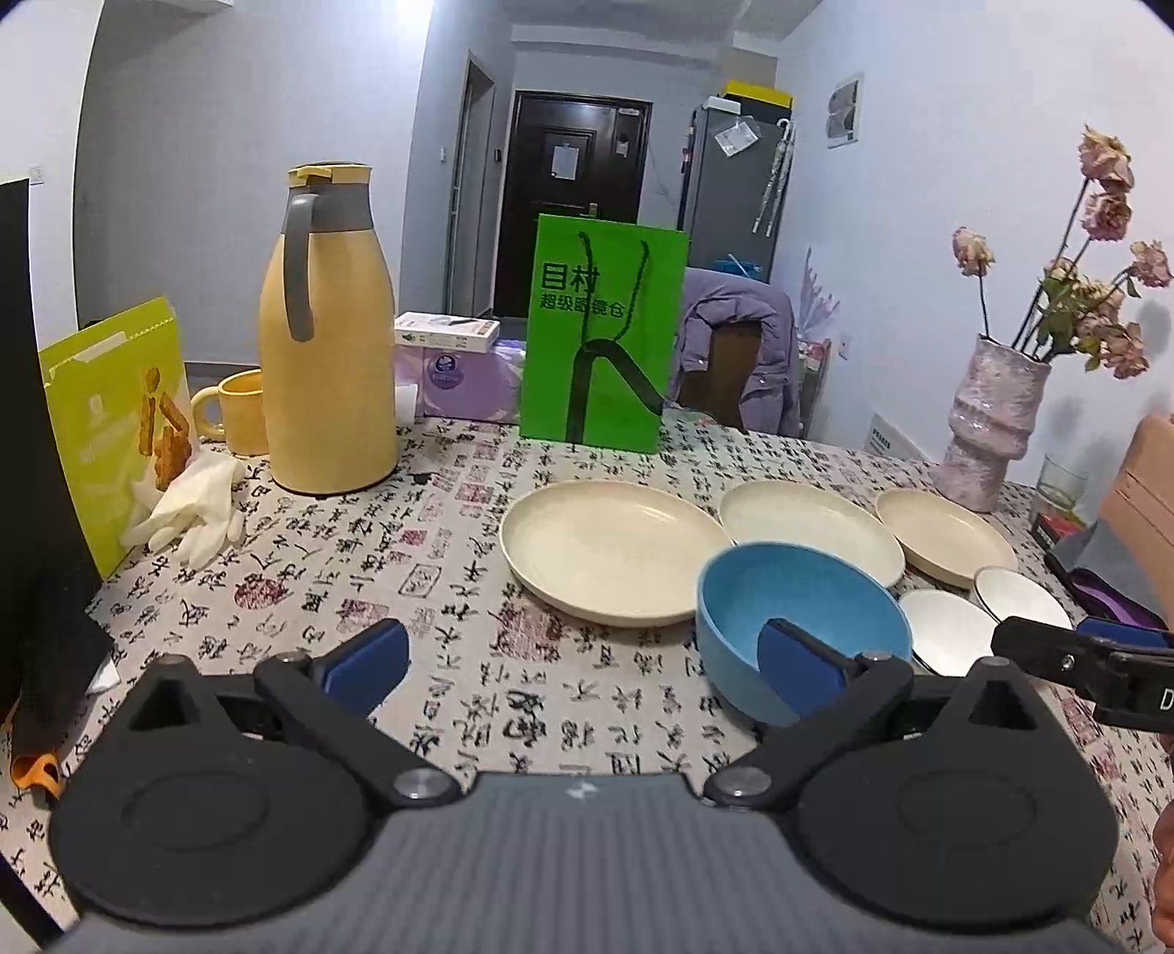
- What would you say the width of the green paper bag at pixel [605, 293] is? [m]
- 0.172 metres
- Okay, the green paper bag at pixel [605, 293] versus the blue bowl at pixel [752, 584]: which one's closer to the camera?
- the blue bowl
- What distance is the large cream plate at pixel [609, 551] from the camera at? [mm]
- 484 millimetres
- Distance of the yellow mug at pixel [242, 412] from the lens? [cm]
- 53.0 centimetres
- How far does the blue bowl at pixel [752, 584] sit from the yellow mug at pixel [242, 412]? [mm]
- 552 millimetres
